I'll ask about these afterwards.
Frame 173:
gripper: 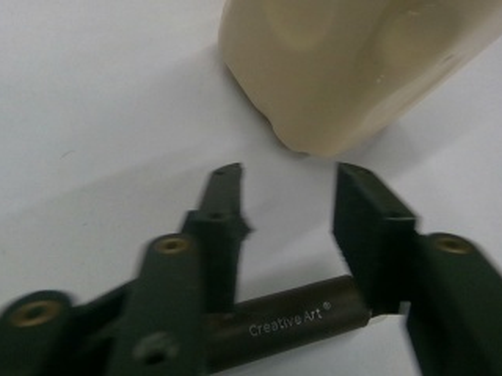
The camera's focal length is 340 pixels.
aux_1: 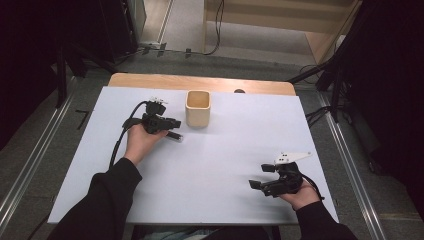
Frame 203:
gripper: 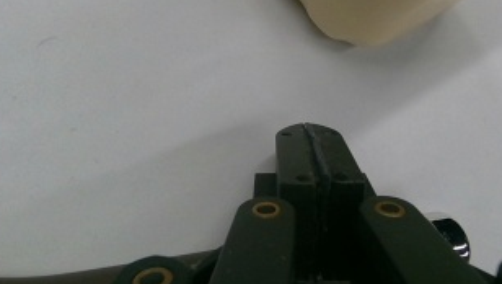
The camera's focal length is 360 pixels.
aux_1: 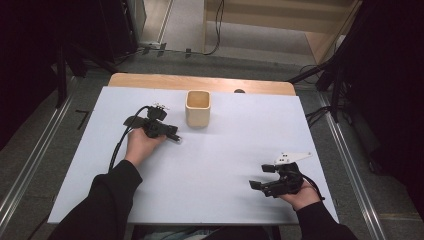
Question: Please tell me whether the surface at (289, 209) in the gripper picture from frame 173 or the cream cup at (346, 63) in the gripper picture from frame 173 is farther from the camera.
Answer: The surface at (289, 209) in the gripper picture from frame 173

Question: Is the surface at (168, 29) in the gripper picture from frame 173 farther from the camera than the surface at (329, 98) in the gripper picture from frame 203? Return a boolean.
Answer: True

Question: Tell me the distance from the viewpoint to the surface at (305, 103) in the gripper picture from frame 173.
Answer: 12.5 centimeters

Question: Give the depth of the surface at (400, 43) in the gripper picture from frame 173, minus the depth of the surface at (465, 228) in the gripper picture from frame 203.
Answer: -3.2 centimeters

